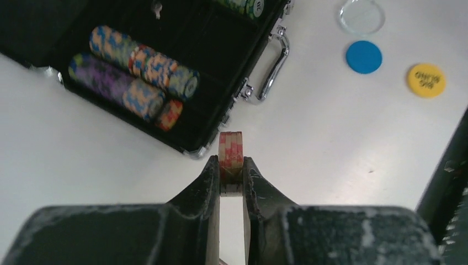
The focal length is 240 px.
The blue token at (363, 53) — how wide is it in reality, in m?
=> 0.049
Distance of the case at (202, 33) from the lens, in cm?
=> 33.0
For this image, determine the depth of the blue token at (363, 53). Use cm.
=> 33.7
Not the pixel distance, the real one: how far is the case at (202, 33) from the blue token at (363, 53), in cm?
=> 23.1
